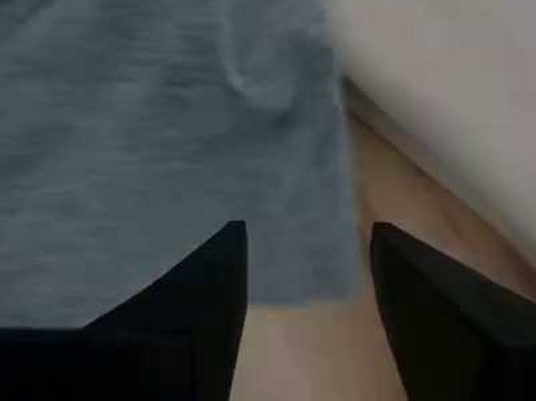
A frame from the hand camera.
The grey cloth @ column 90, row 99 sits 9 cm from the gripper's fingertips.
